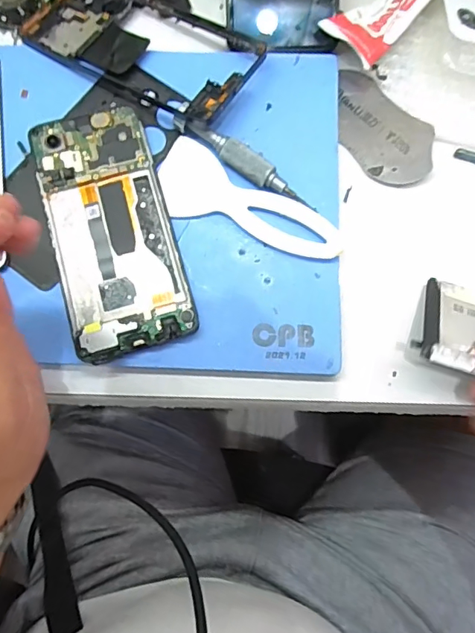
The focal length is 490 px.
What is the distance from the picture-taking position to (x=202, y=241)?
307 mm

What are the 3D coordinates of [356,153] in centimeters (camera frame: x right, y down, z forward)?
(8.1, -11.0, 32.8)

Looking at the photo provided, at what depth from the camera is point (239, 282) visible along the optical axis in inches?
11.88

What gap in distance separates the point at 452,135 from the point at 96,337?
0.267 m

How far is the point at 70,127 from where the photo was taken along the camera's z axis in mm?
314

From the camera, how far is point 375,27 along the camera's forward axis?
13.36 inches

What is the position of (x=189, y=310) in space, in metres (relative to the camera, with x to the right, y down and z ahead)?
(-0.028, -0.004, 0.287)

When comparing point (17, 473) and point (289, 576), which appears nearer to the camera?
point (17, 473)

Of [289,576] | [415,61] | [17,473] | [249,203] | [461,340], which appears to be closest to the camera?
[17,473]

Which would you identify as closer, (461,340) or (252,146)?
(461,340)

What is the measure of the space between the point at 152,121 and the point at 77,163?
58 millimetres

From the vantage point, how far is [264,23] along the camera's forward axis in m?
0.334

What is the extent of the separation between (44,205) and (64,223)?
0.058 feet

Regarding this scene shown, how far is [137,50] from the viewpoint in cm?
33.4

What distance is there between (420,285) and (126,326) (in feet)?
0.600

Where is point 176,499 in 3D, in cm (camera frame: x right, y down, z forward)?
(-5.6, 16.7, 44.9)

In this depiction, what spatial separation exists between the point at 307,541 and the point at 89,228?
12.82 inches

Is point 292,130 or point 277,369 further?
point 292,130

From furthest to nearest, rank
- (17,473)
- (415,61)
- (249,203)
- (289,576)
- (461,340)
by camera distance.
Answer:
1. (289,576)
2. (415,61)
3. (249,203)
4. (461,340)
5. (17,473)

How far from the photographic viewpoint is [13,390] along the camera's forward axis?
19.1cm

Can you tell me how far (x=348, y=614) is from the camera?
38.8cm

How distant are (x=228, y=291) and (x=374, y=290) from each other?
93 millimetres

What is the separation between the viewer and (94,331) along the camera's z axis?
0.281 m
